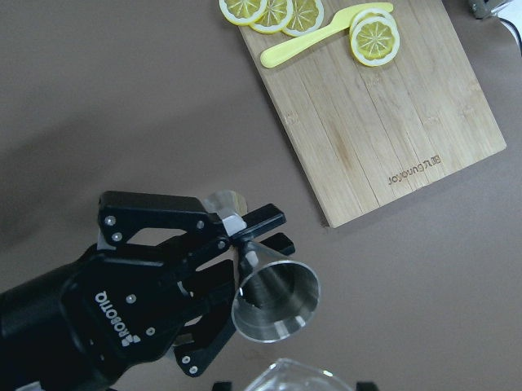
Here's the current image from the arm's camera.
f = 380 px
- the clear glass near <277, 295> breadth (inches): 1.8
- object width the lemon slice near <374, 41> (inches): 2.3
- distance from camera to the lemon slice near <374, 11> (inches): 17.6
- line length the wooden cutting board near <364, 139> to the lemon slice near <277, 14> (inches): 7.2
